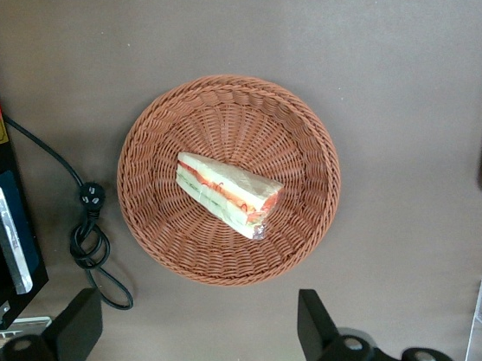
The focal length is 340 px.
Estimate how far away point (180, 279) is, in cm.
55.3
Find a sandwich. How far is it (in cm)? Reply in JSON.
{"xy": [227, 195], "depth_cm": 39.4}
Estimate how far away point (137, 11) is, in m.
0.423
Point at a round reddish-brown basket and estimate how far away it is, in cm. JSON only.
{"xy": [147, 199], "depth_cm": 48.2}
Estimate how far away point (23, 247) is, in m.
0.457
